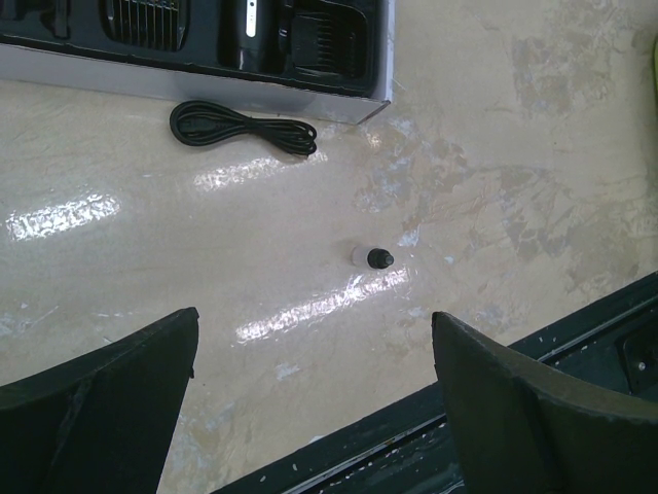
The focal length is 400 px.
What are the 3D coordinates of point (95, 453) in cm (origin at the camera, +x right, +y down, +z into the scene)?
(-5.1, 4.3, 8.4)

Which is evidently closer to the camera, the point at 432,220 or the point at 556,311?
the point at 432,220

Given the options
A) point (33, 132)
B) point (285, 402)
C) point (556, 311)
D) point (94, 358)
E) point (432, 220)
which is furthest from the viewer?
point (556, 311)

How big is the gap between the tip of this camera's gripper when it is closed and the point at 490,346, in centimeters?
6.5

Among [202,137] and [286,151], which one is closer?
[202,137]

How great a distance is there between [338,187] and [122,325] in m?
0.200

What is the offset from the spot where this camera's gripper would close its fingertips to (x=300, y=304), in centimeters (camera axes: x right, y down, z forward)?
(-2.1, 2.1, 19.0)

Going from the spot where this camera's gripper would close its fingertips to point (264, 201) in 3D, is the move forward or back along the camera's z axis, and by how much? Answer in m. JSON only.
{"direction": "forward", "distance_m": 0.177}

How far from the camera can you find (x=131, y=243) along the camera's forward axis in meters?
0.294

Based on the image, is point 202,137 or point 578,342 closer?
point 202,137

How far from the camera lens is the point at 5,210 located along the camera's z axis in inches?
10.54

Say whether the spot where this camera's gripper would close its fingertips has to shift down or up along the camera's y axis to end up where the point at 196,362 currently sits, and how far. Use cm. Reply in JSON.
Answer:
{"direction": "down", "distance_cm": 6.3}

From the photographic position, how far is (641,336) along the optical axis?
465 mm

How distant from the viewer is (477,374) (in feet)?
0.335

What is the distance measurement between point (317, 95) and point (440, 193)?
15.8 centimetres

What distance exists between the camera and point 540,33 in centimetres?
41.3

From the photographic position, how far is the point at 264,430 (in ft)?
1.088

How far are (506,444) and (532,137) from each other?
1.317 feet

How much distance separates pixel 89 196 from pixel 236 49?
0.147m

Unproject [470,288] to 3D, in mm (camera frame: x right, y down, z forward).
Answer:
(133, 38, 394)

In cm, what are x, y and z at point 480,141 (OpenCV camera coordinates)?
(14.3, -10.7, 39.3)

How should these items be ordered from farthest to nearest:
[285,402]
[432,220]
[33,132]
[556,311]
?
1. [556,311]
2. [432,220]
3. [285,402]
4. [33,132]

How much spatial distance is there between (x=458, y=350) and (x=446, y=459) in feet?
1.080

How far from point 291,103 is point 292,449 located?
0.928ft

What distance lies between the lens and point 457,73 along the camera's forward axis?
15.01 inches

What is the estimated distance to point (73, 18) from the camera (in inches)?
9.16

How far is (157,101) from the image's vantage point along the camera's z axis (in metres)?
0.297
